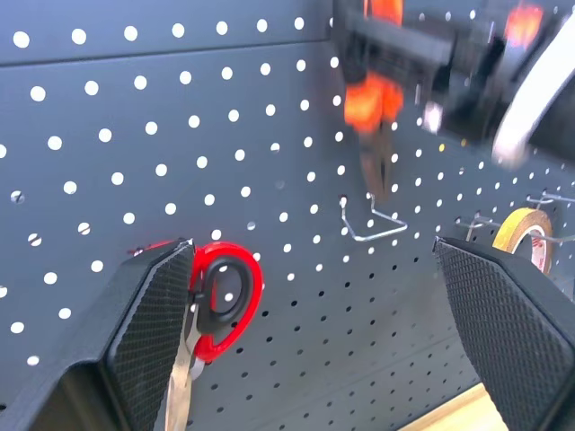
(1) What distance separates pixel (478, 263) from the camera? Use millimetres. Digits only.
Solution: 84
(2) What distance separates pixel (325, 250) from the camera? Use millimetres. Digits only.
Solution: 275
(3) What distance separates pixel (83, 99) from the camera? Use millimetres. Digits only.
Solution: 181
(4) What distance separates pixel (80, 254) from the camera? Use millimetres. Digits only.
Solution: 201
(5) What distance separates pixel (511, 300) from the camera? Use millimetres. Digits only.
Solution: 71
